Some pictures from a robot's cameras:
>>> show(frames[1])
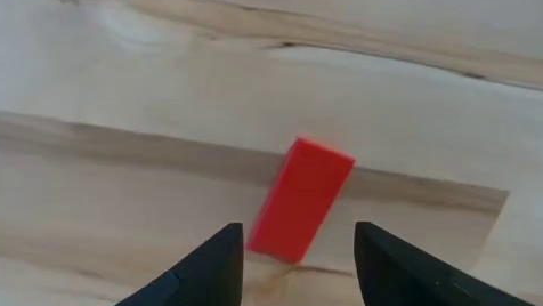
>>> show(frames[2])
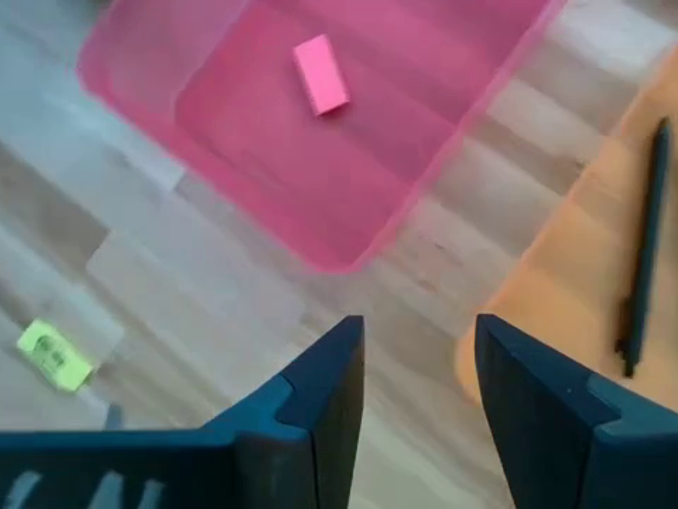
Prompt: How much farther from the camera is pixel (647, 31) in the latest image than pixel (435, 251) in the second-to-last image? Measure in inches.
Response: 4.5 inches

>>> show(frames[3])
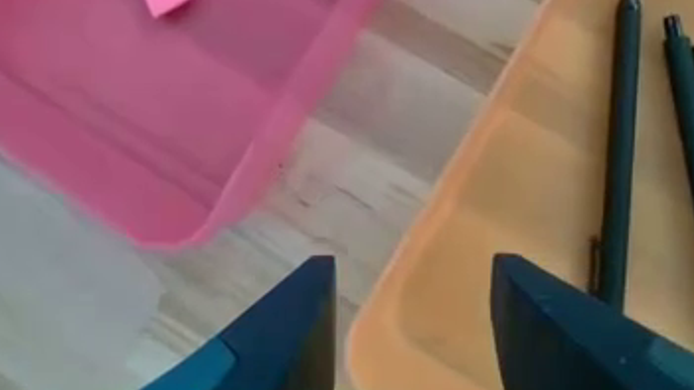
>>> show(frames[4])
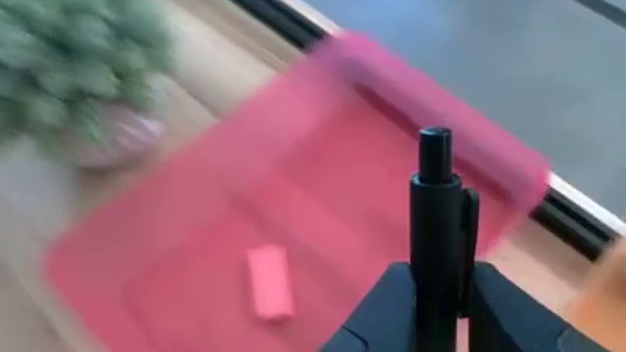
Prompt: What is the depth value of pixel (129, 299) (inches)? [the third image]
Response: 11.3 inches

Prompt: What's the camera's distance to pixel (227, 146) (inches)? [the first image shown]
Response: 4.8 inches

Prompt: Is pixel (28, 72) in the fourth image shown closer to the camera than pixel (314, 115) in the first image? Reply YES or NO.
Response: NO

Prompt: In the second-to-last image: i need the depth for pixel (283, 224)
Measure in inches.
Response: 11.0 inches

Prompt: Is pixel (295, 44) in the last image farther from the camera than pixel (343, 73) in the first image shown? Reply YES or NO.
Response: YES

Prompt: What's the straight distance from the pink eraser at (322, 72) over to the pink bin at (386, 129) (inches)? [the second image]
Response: 2.1 inches

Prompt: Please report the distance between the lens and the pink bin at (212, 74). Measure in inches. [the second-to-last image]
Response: 11.2 inches

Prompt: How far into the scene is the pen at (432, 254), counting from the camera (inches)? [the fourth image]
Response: 3.8 inches

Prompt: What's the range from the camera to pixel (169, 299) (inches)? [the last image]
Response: 14.1 inches

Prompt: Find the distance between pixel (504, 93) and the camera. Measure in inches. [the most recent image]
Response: 60.3 inches

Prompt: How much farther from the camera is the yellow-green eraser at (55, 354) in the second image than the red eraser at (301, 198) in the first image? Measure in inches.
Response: 7.3 inches

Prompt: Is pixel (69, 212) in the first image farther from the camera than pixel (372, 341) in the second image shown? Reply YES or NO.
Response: NO

